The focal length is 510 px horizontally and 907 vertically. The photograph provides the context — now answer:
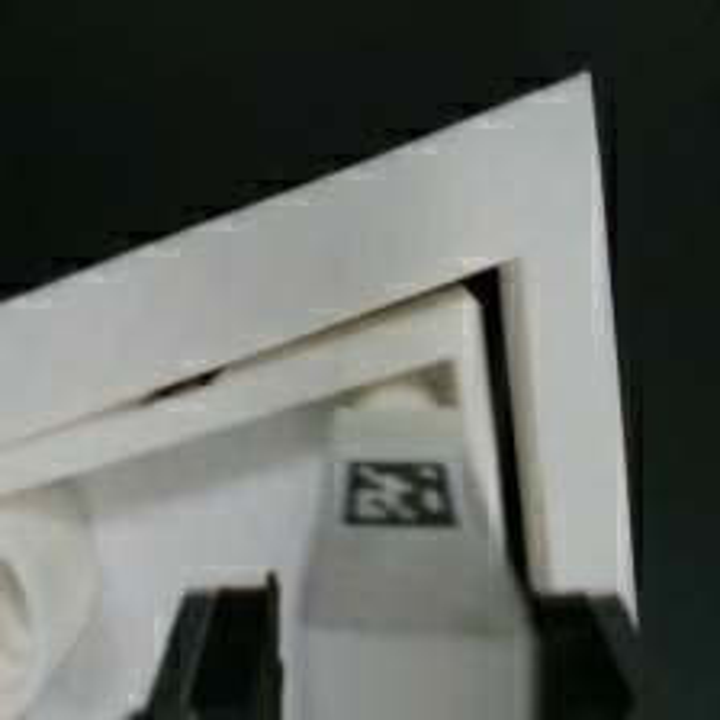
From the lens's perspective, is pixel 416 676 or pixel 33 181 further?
pixel 33 181

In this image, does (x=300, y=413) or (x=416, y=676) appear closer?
(x=416, y=676)

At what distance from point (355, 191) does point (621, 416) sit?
91 mm

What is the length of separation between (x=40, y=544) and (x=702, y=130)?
20.1 cm

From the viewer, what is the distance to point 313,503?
0.158 metres

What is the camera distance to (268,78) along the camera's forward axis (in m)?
0.148

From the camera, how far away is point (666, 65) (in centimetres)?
14.3

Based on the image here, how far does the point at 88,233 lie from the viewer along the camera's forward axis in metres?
0.155

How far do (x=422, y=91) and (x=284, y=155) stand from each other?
42 mm

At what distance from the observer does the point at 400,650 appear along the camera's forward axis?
76mm

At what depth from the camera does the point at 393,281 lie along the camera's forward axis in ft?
0.403

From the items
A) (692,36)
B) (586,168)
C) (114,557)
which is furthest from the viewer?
(114,557)

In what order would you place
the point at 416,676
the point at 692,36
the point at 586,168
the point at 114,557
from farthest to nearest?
the point at 114,557 → the point at 692,36 → the point at 586,168 → the point at 416,676

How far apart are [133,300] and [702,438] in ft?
0.530

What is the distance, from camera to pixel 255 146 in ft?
0.493

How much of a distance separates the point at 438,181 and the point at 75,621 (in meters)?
0.133

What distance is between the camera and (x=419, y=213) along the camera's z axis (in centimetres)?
12.1

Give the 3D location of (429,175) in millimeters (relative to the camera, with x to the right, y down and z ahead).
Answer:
(15, -24, 120)

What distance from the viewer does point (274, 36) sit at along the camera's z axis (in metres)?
0.147

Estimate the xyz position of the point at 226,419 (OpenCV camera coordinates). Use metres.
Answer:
(-0.035, 0.009, 0.128)

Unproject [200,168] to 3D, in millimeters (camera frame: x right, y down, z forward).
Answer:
(-49, -31, 152)

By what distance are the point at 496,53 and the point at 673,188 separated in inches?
2.17

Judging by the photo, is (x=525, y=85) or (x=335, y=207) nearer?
(x=335, y=207)
